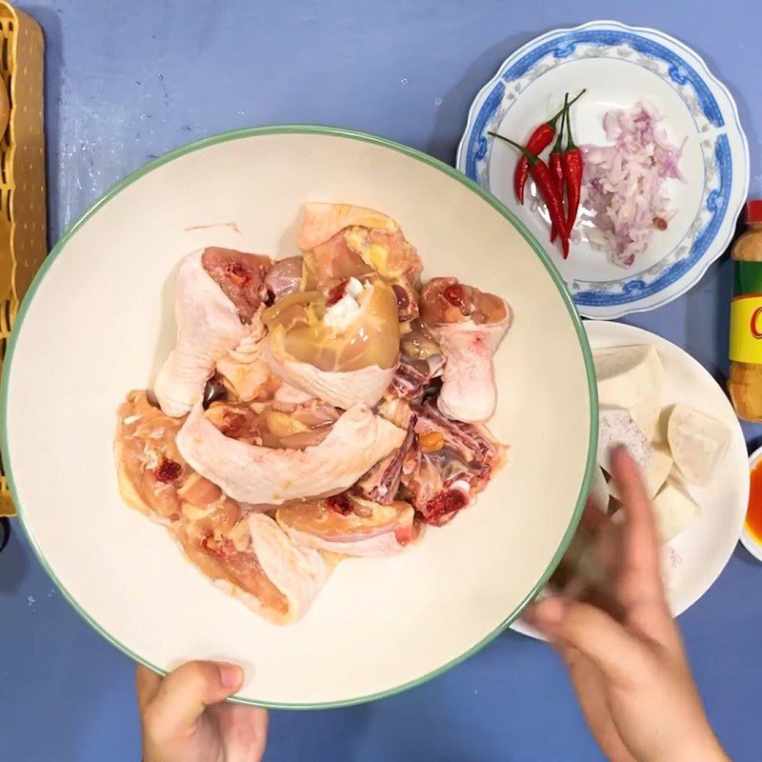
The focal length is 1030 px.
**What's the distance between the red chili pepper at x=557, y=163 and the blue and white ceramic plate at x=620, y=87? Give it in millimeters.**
65 mm

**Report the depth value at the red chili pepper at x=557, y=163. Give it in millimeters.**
651 mm

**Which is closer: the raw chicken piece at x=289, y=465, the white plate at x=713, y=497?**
the raw chicken piece

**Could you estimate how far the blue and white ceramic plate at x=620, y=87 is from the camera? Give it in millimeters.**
656 mm

